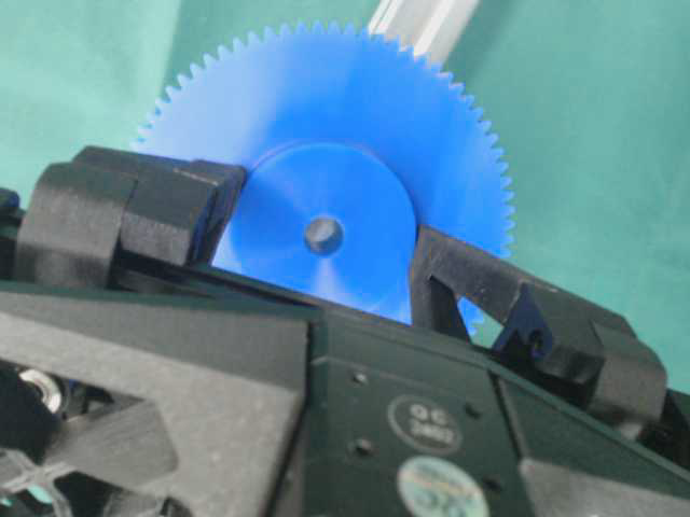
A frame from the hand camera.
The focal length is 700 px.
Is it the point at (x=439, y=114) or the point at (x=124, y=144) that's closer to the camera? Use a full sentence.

Looking at the point at (x=439, y=114) and the point at (x=124, y=144), what sits nearer the lens is the point at (x=439, y=114).

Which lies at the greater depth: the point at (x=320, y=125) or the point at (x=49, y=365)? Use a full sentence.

Of the point at (x=320, y=125) and the point at (x=49, y=365), the more distant from the viewpoint is the point at (x=320, y=125).

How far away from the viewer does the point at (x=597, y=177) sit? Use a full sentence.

From the look of it, the point at (x=597, y=177) is 288 mm from the camera.

